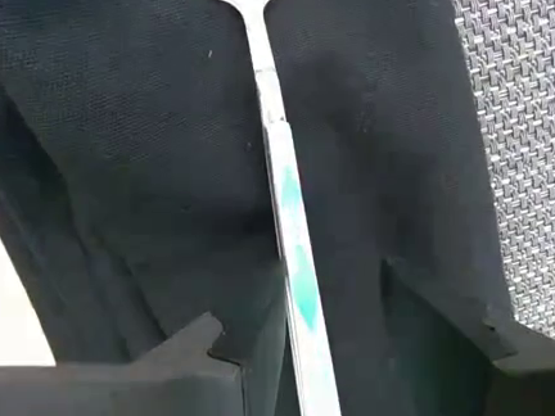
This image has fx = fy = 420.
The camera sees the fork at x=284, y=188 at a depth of 115 mm.
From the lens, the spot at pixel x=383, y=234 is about 129 mm away.
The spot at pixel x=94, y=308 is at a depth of 123 mm.
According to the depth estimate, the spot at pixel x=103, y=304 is 123 mm from the camera.
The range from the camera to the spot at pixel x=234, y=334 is 63 mm.
